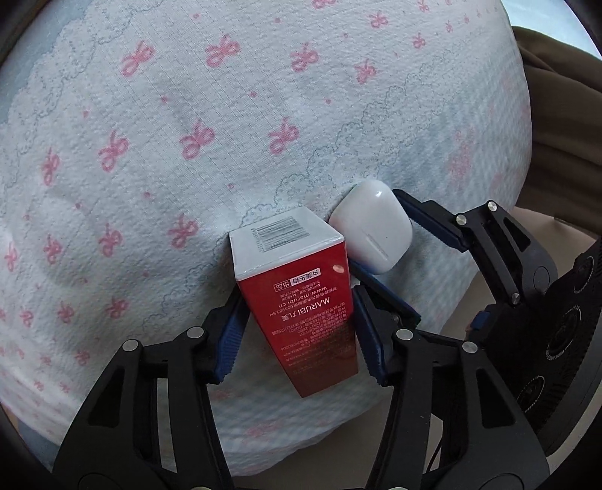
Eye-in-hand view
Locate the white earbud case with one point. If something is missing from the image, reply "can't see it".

(371, 232)

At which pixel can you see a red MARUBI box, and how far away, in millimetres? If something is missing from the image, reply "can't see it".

(297, 302), 84 millimeters

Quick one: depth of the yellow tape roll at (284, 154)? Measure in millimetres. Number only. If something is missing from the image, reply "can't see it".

can't see it

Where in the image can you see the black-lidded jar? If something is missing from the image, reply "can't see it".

can't see it

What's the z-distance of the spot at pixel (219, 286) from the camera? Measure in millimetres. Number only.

104

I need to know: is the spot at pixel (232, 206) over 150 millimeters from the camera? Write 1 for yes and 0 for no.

0

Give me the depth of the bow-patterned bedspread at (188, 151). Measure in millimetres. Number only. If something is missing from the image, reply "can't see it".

79

